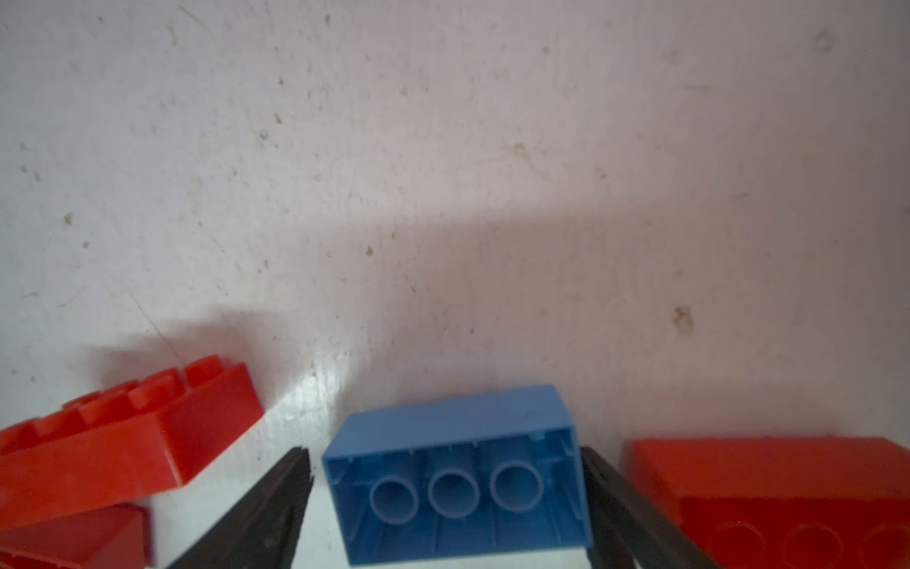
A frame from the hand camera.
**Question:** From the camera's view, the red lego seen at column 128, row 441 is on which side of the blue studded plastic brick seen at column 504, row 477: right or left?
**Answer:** left

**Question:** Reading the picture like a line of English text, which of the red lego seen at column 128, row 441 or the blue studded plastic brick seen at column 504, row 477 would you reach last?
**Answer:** the blue studded plastic brick

